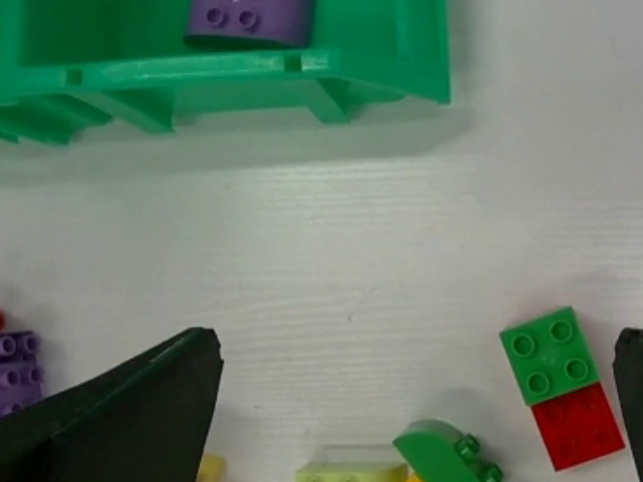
**Question:** If you flipped this picture across its vertical axis, on which side of the green brick at pixel x=551, y=362 would the purple lego at pixel x=242, y=11 be: right or left?
**Answer:** right

**Question:** After exchanging the two side halves of this picture, would the left half contain the green brick at pixel x=551, y=362?
**Answer:** yes

**Question:** From the camera's view, if a tape measure were pulled out from the purple lego at pixel x=242, y=11 to reach the gripper, which way would it extend, left or right?
**Answer:** right

